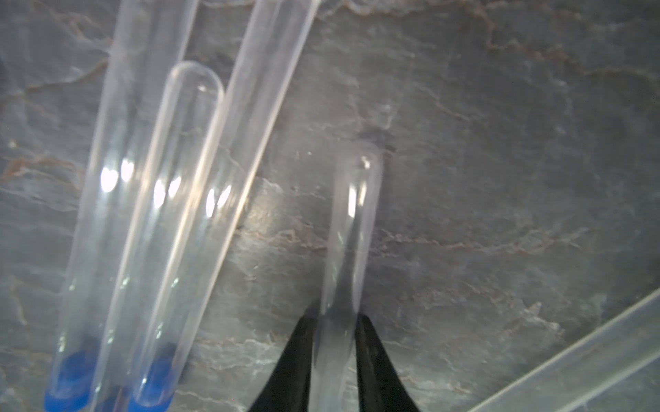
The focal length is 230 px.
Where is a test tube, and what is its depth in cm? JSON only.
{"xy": [358, 176], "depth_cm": 7.7}
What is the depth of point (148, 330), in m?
0.096
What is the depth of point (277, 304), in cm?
9.3
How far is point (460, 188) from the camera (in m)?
0.079
